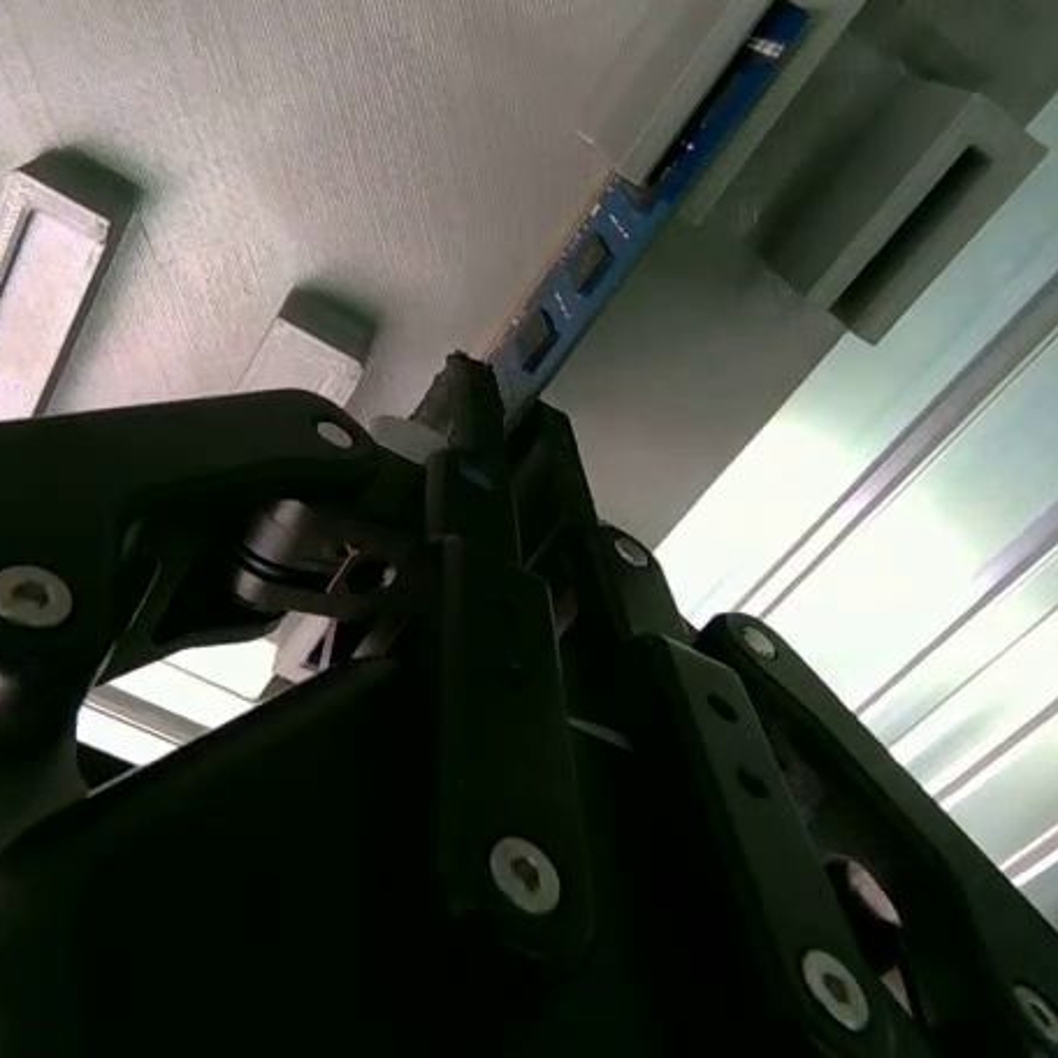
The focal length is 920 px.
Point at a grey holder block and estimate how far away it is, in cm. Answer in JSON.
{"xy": [931, 170], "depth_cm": 12.8}
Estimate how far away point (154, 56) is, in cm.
14.5
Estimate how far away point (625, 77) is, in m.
0.14
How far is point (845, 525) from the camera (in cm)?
19.5
